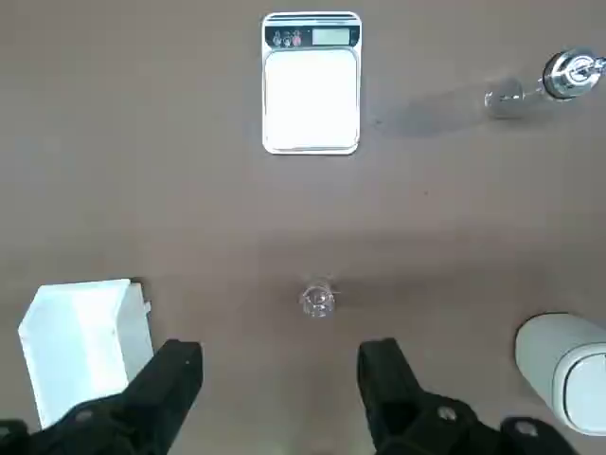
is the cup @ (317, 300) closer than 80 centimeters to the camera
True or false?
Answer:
true
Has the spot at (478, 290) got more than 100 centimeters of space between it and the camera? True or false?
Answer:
false
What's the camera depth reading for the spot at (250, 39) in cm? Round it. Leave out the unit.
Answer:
56
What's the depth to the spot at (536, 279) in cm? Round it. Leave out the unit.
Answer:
60
